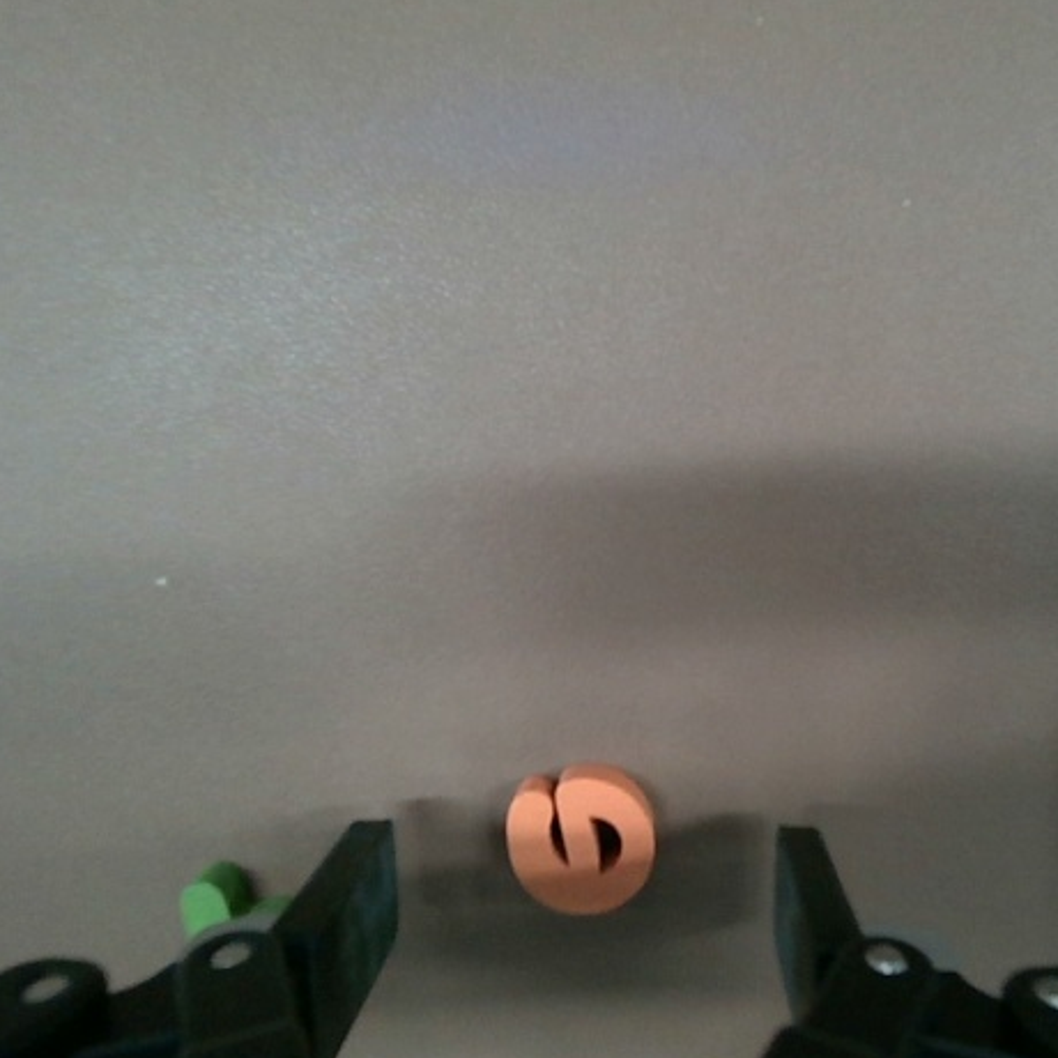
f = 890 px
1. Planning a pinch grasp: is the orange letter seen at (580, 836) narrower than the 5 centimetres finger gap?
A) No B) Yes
B
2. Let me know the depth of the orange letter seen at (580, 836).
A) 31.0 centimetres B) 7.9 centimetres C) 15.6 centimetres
C
